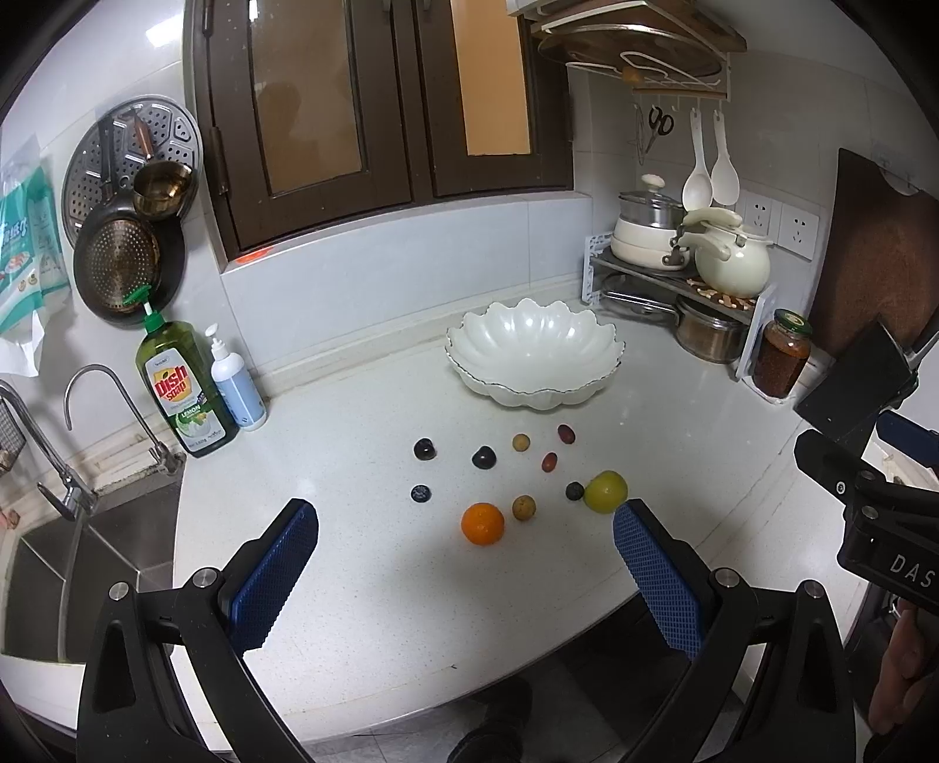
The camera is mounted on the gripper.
The estimated width of the orange located at 484,523 is 44 millimetres.
Between the white scalloped bowl located at 543,358 and the yellow-green fruit located at 608,488, the one lying at greater depth is the white scalloped bowl.
